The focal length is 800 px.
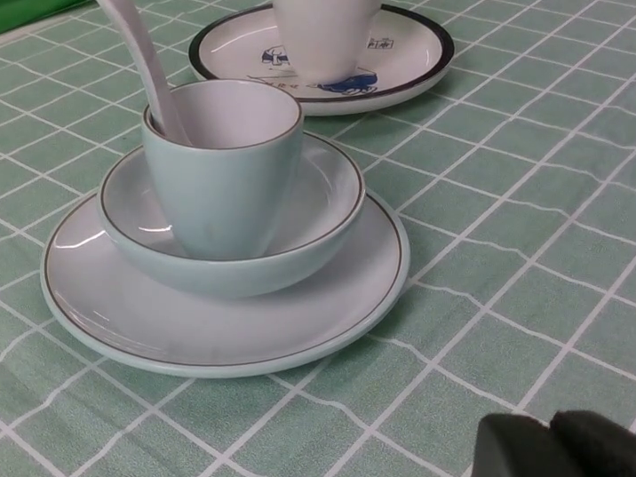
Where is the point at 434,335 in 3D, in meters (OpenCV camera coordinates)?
(0.053, 0.045, 0.375)

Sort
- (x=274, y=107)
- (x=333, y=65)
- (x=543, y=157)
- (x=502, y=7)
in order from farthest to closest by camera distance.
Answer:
1. (x=502, y=7)
2. (x=333, y=65)
3. (x=543, y=157)
4. (x=274, y=107)

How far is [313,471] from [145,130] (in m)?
0.16

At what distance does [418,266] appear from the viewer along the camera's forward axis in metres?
0.42

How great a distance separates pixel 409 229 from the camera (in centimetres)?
44.8

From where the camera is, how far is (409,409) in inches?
13.36

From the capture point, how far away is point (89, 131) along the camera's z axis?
0.54m

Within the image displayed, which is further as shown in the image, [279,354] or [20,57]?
[20,57]

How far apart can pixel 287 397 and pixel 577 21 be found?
485 mm

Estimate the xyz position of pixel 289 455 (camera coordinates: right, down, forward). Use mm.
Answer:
(-11, 86, 315)

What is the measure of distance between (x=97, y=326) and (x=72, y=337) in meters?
0.03

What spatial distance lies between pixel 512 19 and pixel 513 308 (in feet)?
1.25

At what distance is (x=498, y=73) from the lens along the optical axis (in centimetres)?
61.6

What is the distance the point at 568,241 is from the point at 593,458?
13.86 inches

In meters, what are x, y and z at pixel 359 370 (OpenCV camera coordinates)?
(0.018, 0.059, 0.356)

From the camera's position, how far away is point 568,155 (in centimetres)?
51.4

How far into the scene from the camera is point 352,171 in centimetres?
39.9

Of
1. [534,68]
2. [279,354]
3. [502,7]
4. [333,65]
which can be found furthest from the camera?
[502,7]

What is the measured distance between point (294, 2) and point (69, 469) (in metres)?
0.35

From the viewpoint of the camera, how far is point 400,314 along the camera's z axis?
0.39 meters

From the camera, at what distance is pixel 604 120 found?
55.4 cm

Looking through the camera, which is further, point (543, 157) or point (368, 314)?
point (543, 157)

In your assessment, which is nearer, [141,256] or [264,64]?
[141,256]
